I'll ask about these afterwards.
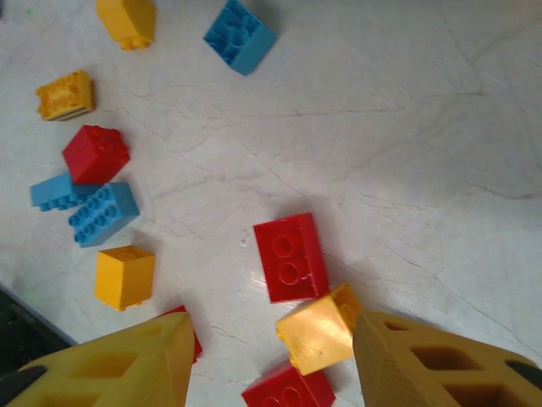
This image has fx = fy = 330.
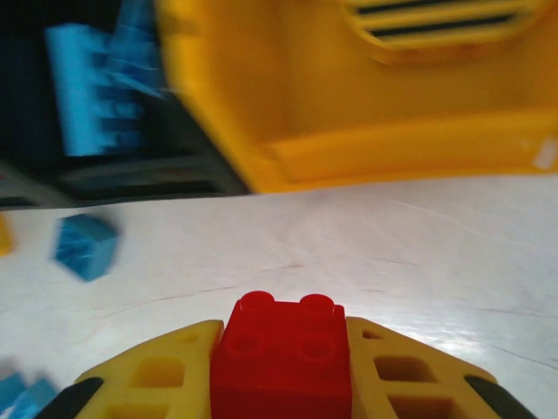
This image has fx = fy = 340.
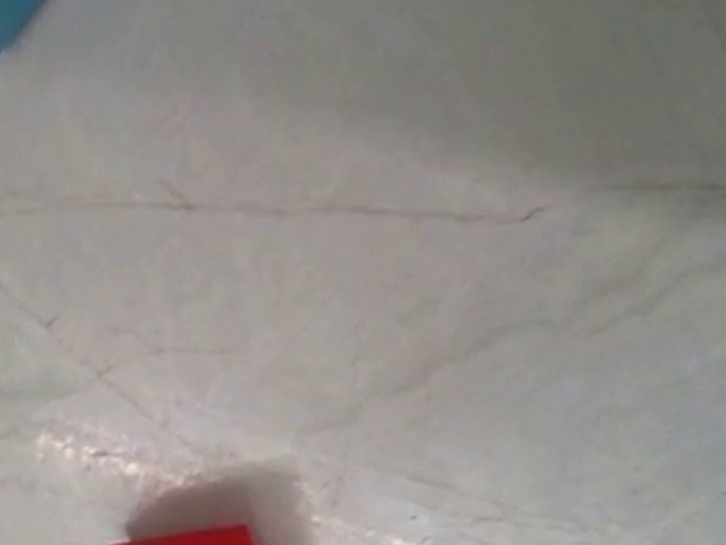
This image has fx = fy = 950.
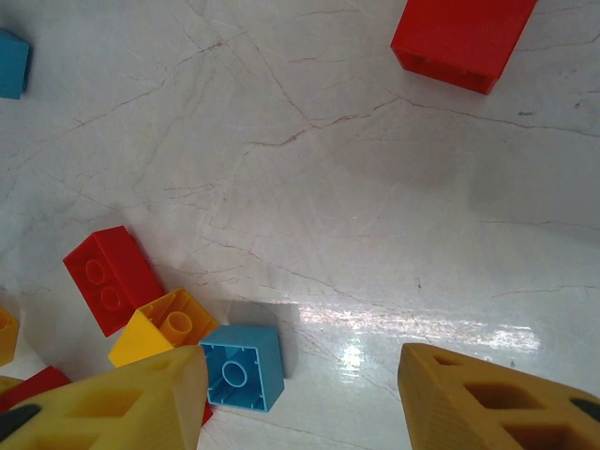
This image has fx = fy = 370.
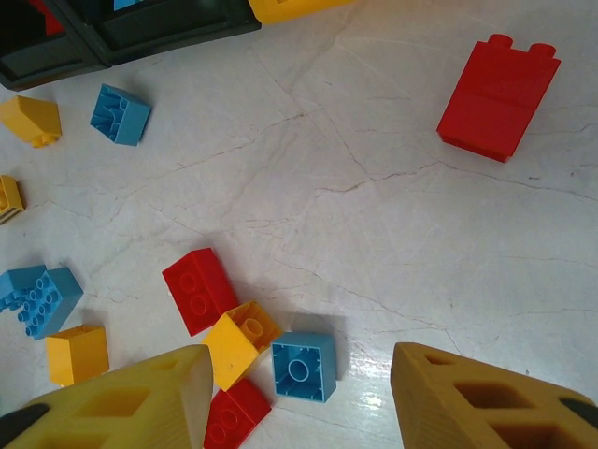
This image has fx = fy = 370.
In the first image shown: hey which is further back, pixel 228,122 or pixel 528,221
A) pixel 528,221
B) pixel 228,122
B) pixel 228,122
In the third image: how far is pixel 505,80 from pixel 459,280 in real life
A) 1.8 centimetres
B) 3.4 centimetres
B) 3.4 centimetres
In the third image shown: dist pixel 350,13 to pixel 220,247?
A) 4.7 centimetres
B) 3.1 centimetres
A) 4.7 centimetres
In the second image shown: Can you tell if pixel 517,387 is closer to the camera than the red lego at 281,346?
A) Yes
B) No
B) No
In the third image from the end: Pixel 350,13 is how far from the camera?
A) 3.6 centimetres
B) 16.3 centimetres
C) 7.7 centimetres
B) 16.3 centimetres
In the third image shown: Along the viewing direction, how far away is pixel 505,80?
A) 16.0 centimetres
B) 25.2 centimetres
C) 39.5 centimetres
A) 16.0 centimetres
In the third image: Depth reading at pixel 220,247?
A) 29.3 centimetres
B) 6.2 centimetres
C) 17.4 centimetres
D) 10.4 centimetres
C) 17.4 centimetres
